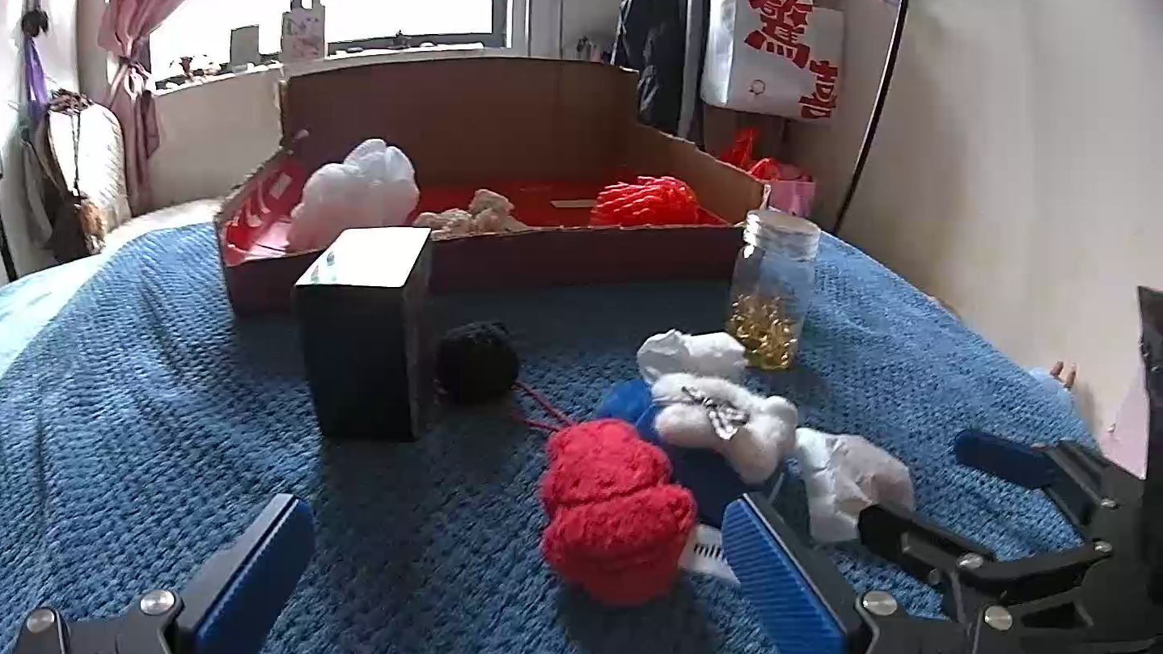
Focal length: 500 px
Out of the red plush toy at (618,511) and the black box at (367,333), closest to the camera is the red plush toy.
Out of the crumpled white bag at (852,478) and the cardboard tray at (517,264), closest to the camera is the crumpled white bag.
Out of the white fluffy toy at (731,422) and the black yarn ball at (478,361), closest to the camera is the white fluffy toy.
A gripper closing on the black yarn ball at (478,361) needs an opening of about 3.6 centimetres.
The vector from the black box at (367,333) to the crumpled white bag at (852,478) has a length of 19.4 centimetres.
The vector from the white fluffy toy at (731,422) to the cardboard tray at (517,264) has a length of 16.6 centimetres.
